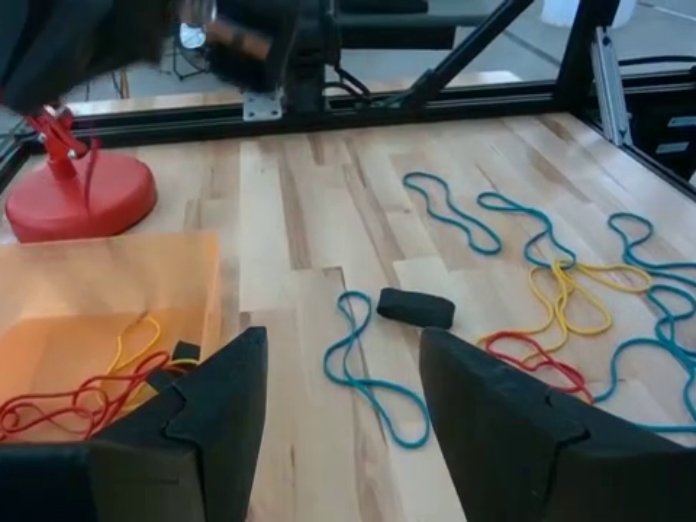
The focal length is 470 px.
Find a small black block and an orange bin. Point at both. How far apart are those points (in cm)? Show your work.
Small black block: pixel (419, 309), depth ≈ 33.7 cm
Orange bin: pixel (19, 318), depth ≈ 36.5 cm
Offset in the image plane ≈ 30.6 cm
Depth offset = 36.5 − 33.7 = 2.8 cm
Distance = √(offset in the image plane² + depth offset²) = √(30.6² + 2.8²) = 30.7 cm
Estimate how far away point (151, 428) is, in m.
0.061
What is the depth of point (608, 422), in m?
0.063
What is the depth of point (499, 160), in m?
0.538
